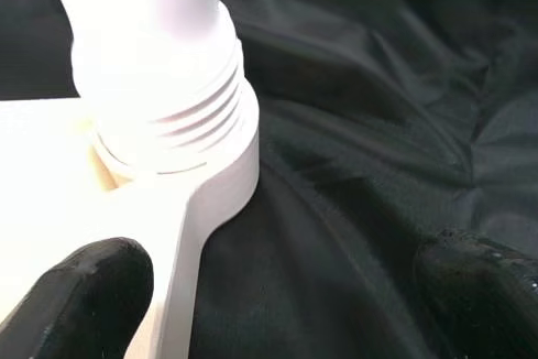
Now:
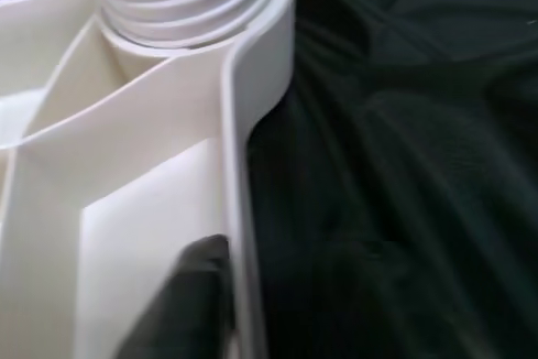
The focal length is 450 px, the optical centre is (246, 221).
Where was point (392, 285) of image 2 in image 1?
on the gripper
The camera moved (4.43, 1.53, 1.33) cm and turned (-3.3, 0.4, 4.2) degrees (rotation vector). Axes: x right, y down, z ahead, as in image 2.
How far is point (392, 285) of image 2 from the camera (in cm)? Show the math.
Match in image 1: it moves with the camera, so can't triangulate
Depth by eye ≈ 7.0 cm
